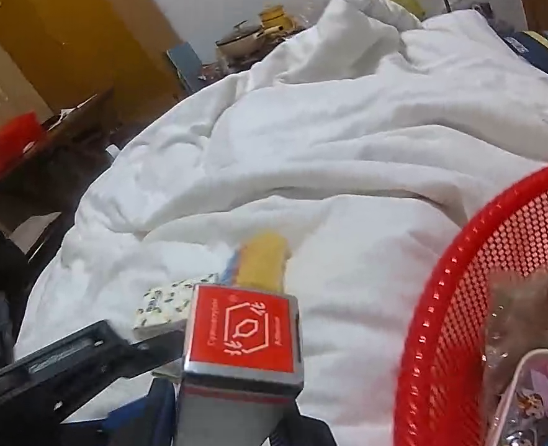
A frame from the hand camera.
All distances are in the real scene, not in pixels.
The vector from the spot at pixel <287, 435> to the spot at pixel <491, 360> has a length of 17 centimetres.
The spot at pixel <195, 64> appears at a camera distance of 243 centimetres.
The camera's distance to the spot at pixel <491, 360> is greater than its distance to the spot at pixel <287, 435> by 11 centimetres.
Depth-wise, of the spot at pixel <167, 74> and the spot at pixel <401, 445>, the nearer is the spot at pixel <401, 445>.
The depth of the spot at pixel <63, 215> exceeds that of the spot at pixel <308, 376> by 123 centimetres.
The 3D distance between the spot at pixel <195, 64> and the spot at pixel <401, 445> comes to 265 centimetres.
